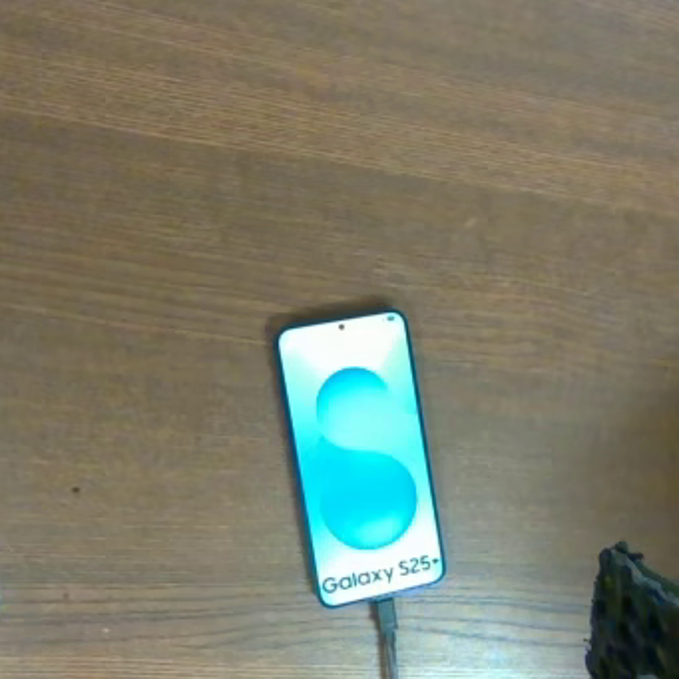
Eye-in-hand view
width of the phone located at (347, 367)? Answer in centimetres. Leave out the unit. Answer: 7.5
